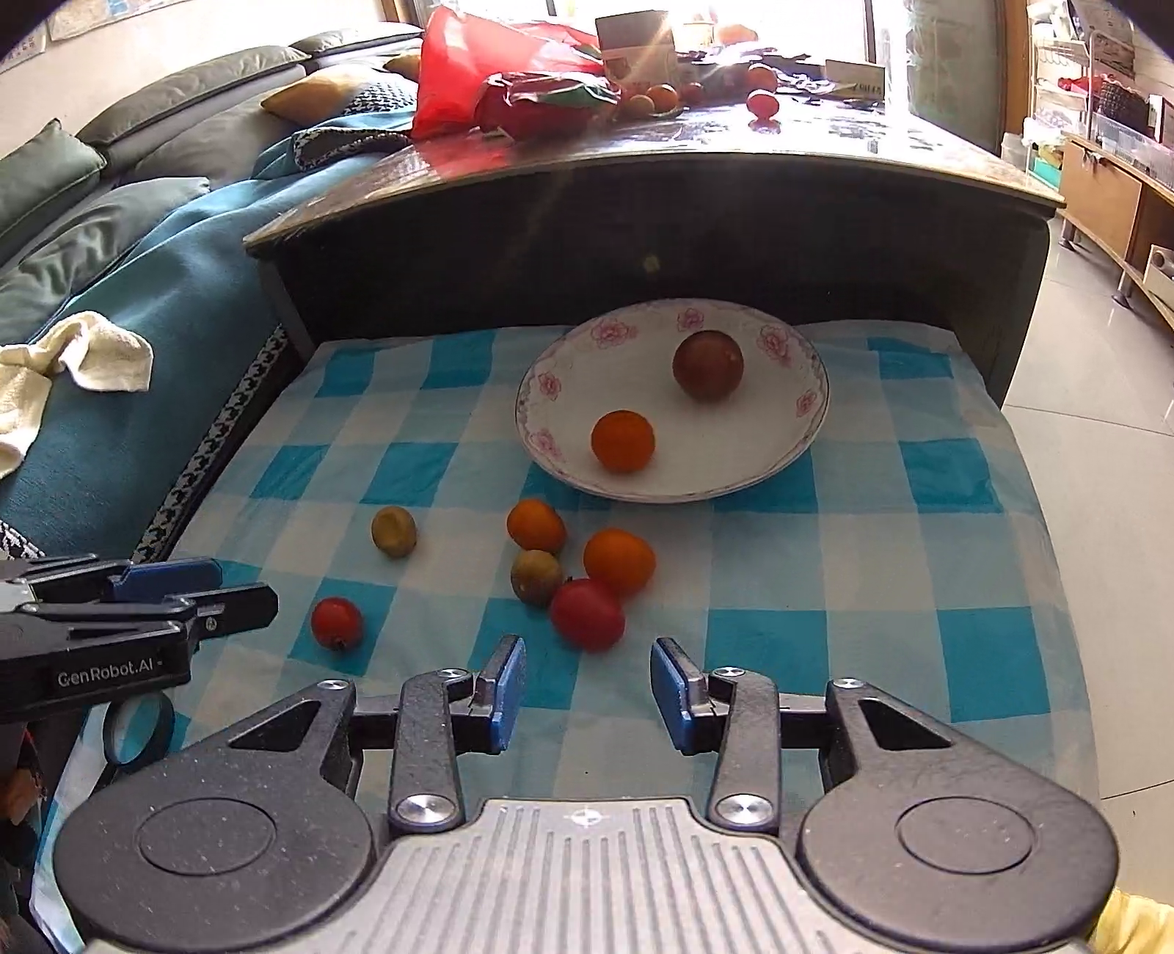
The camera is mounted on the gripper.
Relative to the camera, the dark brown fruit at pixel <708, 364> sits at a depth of 11.8 in.
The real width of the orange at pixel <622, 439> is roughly 1.4 in.
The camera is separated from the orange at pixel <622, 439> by 11.2 in.
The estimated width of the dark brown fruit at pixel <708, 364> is 1.6 in.
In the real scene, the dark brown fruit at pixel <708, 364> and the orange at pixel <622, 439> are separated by 2.8 in, point to point.
